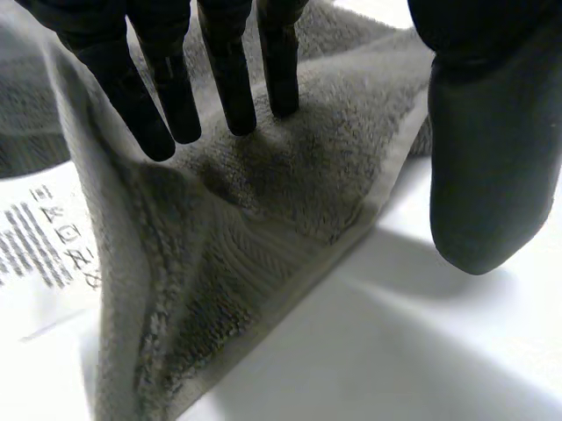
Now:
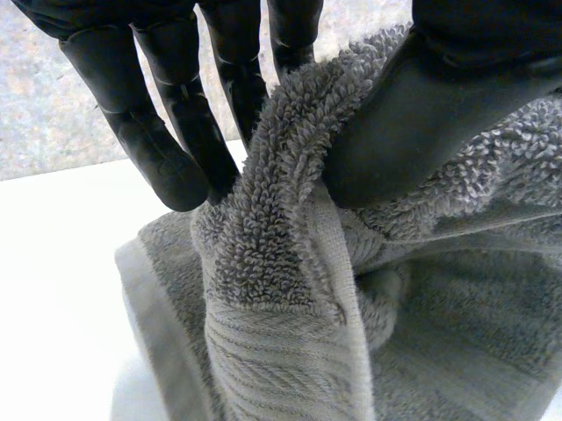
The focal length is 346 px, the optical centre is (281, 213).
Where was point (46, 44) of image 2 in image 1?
out of view
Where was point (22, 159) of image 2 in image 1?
out of view
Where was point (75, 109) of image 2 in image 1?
out of view
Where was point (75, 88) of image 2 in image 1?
out of view
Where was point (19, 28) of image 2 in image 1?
out of view
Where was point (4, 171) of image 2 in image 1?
out of view
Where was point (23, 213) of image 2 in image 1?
out of view
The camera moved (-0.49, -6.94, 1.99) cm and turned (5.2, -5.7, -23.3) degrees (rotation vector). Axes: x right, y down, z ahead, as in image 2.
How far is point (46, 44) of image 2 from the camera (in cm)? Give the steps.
Same point in image 1: out of view, so can't triangulate
Depth by eye ≈ 53.7 cm
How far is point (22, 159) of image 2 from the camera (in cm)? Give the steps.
Same point in image 1: out of view, so can't triangulate
Depth by eye ≈ 58.3 cm
